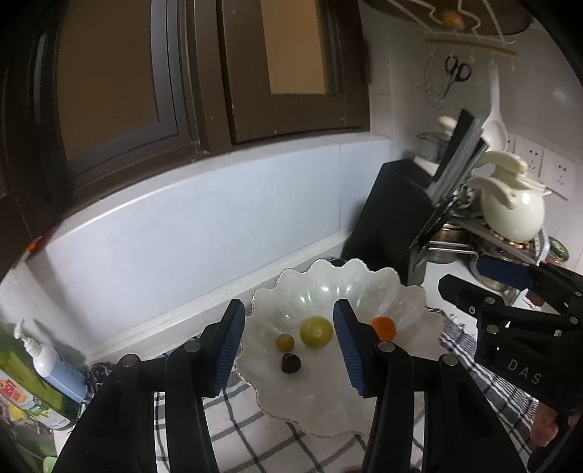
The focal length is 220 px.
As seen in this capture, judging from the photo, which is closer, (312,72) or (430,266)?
(312,72)

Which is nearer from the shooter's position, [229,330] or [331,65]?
[229,330]

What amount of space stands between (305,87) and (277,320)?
1.419ft

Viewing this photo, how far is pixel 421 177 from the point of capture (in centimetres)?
28.1

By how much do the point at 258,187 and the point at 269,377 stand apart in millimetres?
267

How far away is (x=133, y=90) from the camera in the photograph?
0.247 m

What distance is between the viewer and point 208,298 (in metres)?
0.349

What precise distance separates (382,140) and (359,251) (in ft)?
0.847

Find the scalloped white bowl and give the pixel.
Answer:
(321, 411)

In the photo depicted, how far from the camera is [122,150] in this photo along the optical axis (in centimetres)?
28.5

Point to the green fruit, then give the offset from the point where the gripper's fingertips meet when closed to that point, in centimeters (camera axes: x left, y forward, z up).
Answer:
(316, 332), offset (-3.9, 16.9, -8.5)

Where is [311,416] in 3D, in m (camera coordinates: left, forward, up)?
(-0.026, 0.201, -0.193)

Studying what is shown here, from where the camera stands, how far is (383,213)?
1.081 feet

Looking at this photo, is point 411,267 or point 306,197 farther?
point 306,197

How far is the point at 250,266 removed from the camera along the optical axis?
379mm

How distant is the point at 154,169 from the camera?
294 mm

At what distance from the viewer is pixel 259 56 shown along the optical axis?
27.1 centimetres

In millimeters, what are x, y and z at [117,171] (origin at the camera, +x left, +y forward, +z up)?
(294, 285, 131)

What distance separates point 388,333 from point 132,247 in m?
0.373
